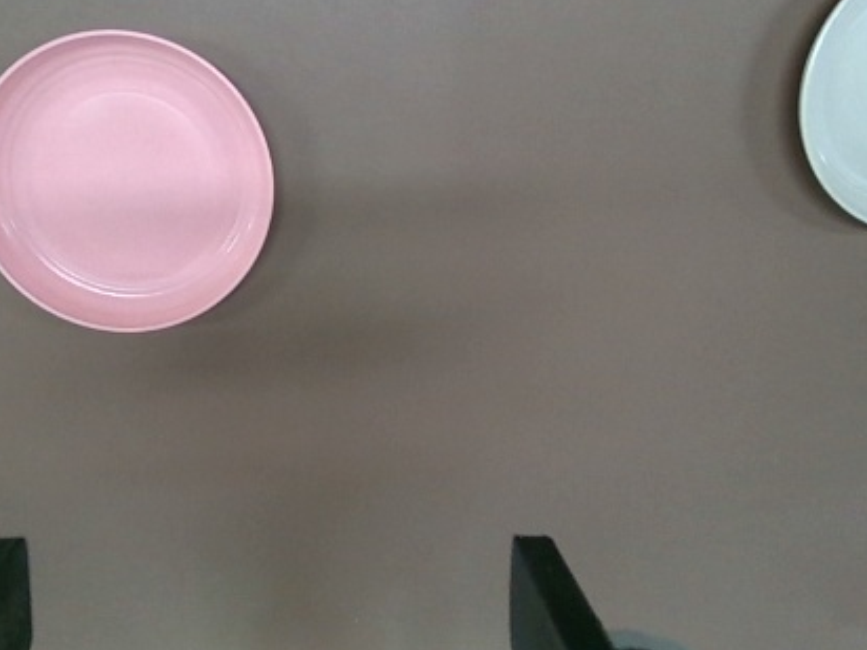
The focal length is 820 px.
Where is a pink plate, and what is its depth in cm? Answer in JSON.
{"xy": [118, 163], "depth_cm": 54.3}
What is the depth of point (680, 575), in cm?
64.9
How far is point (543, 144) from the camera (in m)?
0.552
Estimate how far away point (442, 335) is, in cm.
58.8
